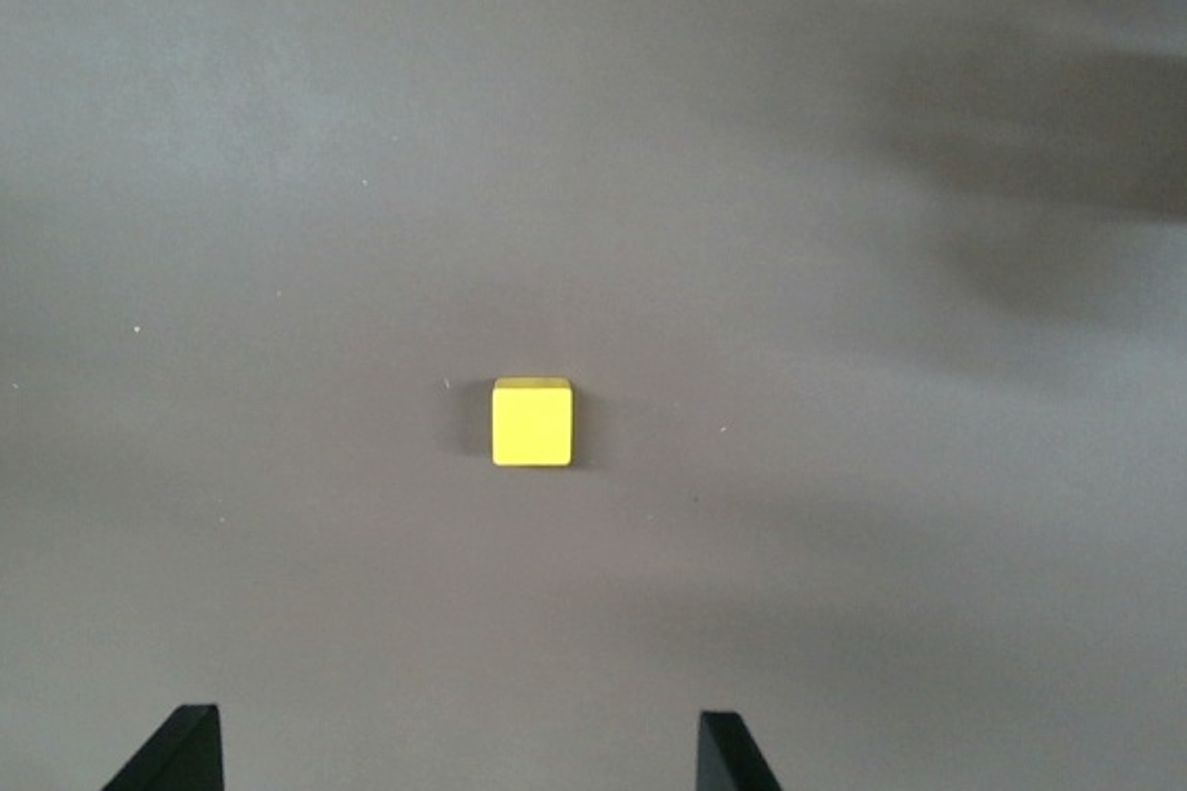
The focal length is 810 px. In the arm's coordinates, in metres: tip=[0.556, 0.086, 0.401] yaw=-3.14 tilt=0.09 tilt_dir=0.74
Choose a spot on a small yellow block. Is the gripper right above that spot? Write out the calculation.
Small yellow block: pixel (531, 405)
Going straight down, the gripper lands at: (535, 430)
Gap right in the image ≈ -0.002 m
Gap up in the image ≈ 0.016 m
Image right, in the arm's axes = (cos(yaw), sin(yaw)) = (cos(-3.14), sin(-3.14)) = (-1.000, -0.002)
Image up, in the arm's axes = (-sin(yaw), cos(yaw)) = (0.002, -1.000)
Move = gap right × image right + gap up × image up = -0.002 × (-1.000, -0.002) + 0.016 × (0.002, -1.000) = (0.002, -0.016) m
New position = tip + move = (0.556, 0.086) + (0.002, -0.016) = (0.558, 0.070) m
Length of the move = √(0.002² + (-0.016)²) = 0.016 m
Lined up (within 0.02 m)? 0.016 < 0.02, so yes
